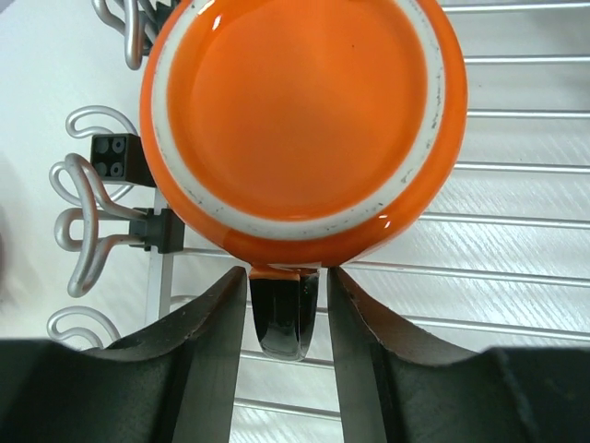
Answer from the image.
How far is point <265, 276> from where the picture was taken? Roughly 0.102 m from the viewpoint.
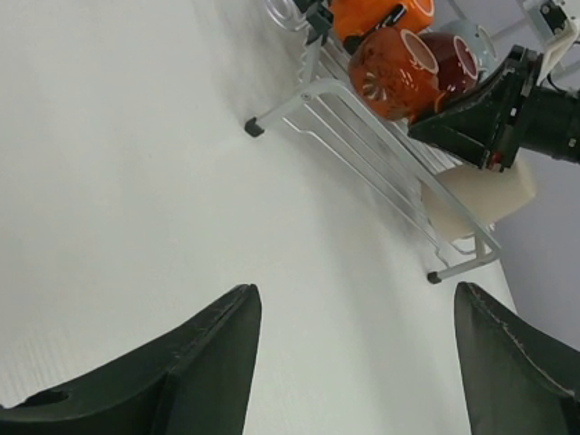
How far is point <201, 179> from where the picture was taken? Roughly 0.425 m from the viewpoint.
